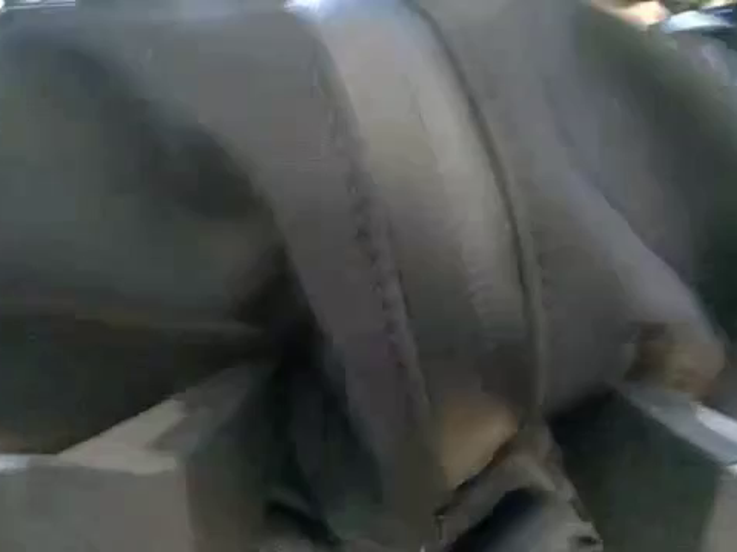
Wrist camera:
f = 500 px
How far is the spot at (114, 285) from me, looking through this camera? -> Roughly 3 inches from the viewpoint.
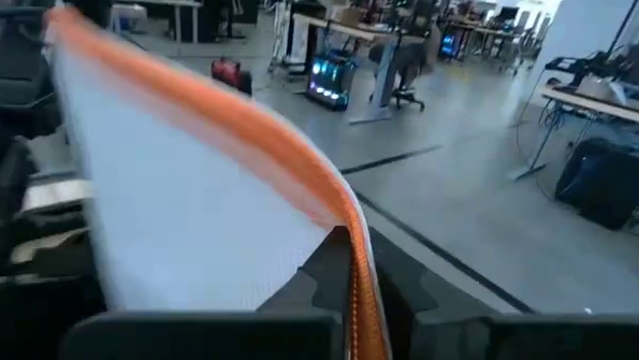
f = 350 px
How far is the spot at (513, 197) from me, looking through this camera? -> Roughly 110 inches from the viewpoint.
